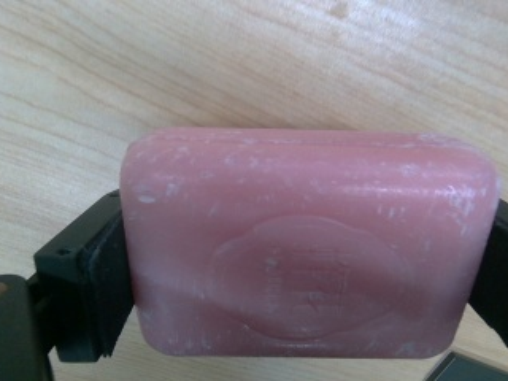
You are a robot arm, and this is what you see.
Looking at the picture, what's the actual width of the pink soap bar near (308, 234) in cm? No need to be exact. 5 cm
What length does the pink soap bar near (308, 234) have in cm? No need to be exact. 7 cm
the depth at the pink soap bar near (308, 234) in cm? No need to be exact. 7 cm
